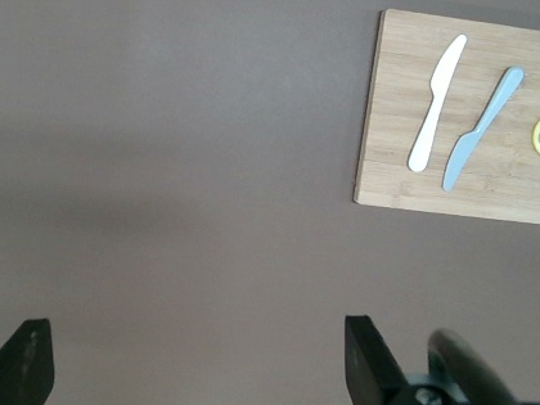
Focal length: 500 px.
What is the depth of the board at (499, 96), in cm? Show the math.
Real size ≈ 23.4 cm
Edge pixels: (483, 216), (509, 27)
Size in the image = √((509 − 483)² + (216 − 27)²) = 191 px
Depth = focal length × real size / size in the image = 500 × 23.4 / 191 = 61.3 cm
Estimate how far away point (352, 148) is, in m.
0.616
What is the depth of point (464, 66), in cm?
60.0
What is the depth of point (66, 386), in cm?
62.1
